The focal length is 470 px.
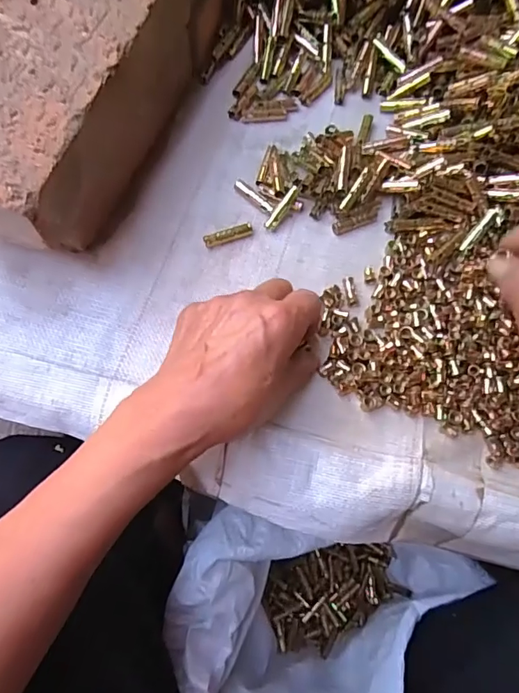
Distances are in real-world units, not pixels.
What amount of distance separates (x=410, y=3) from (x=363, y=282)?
0.859ft

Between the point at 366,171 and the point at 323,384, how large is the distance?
0.176 meters

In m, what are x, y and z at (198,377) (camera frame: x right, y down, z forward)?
(-0.033, 0.017, 0.253)

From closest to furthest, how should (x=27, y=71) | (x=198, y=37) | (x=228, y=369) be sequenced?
1. (x=228, y=369)
2. (x=27, y=71)
3. (x=198, y=37)

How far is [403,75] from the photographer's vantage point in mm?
422

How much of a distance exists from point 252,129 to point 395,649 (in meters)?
0.493

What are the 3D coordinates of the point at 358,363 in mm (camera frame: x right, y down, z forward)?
(70, 12, 335)

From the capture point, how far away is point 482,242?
36.8cm

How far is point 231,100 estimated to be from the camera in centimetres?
42.6

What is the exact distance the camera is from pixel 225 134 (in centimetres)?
41.6

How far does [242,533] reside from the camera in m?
0.422

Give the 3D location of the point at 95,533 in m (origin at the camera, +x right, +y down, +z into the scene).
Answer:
(-0.077, 0.088, 0.222)

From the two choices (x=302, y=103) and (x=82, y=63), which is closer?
(x=82, y=63)

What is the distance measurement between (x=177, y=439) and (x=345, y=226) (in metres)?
0.232

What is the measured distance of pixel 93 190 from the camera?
1.112 ft

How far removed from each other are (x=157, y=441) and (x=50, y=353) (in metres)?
0.140

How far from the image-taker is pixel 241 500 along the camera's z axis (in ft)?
1.036

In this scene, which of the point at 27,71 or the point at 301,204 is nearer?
the point at 27,71

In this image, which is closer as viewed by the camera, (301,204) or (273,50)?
(301,204)

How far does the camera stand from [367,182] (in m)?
0.378

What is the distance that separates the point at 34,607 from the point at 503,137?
449mm

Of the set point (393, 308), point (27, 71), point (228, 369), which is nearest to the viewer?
point (228, 369)

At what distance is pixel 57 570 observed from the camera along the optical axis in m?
0.214
